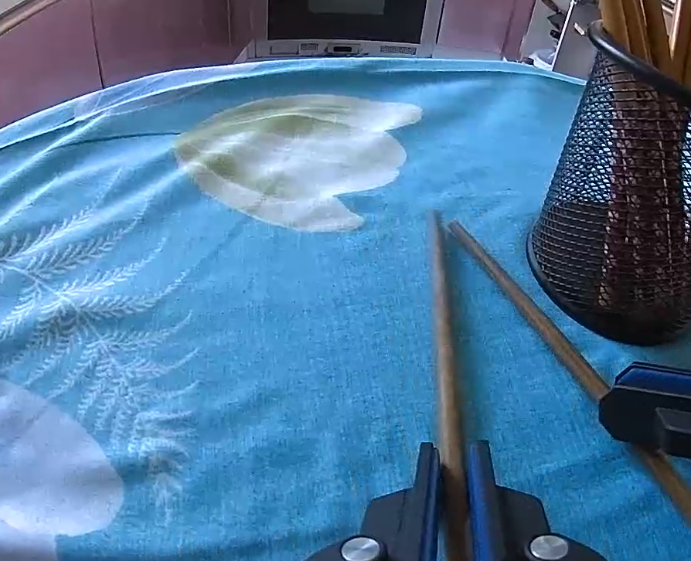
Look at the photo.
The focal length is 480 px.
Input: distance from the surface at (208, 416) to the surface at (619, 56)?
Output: Just about 160 mm.
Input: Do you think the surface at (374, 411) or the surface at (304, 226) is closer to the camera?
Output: It looks like the surface at (374, 411) is nearer.
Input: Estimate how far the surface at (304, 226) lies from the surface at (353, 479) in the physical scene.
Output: Just about 107 mm.
